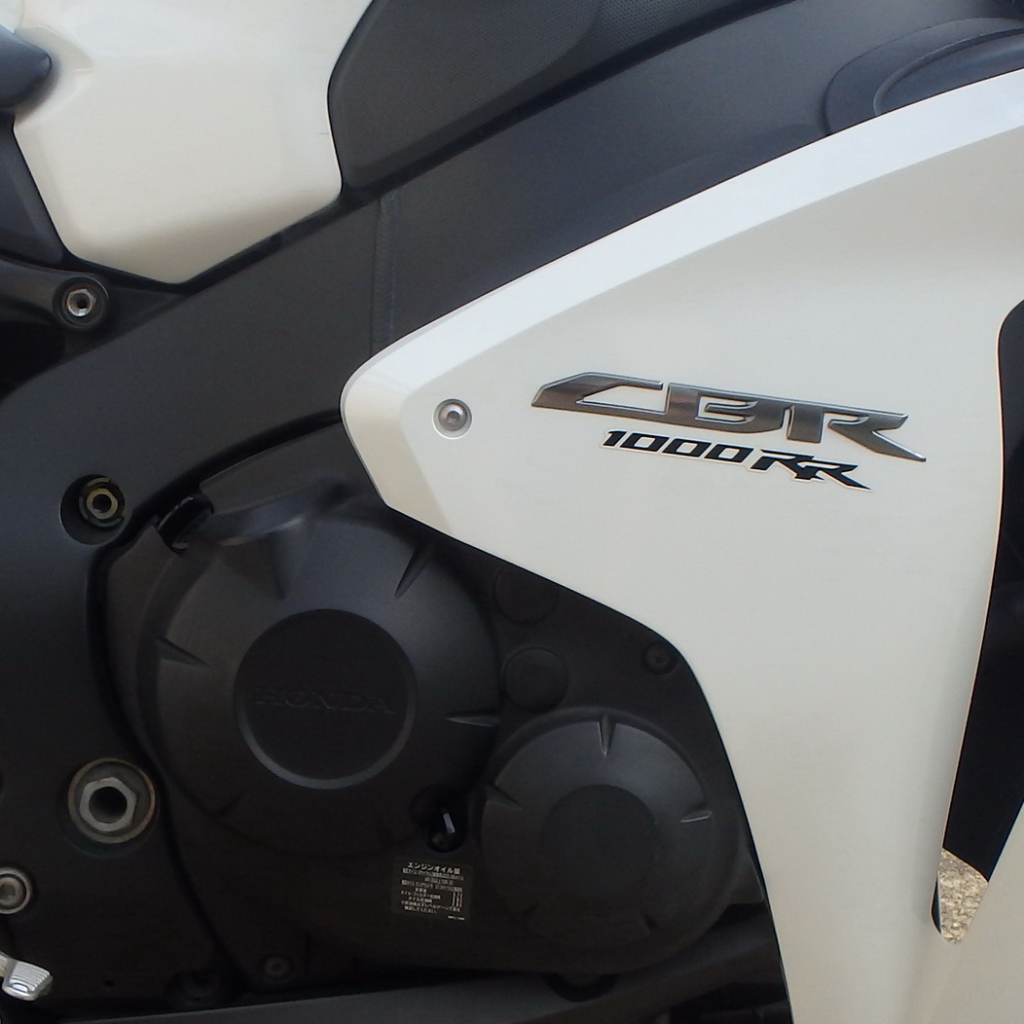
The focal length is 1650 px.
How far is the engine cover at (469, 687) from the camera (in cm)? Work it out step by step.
Opposite edges: (122, 703), (705, 703)
Physical span ≈ 29.7 cm
Span in the image = 705 − 122 = 583 px
Distance from the camera = focal length × physical span ÷ span in the image = 1650 × 29.7 ÷ 583 = 84.1 cm
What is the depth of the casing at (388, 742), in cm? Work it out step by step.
Opposite edges: (121, 701), (704, 701)
Physical span ≈ 29.7 cm
Span in the image = 704 − 121 = 583 px
Distance from the camera = focal length × physical span ÷ span in the image = 1650 × 29.7 ÷ 583 = 84.1 cm
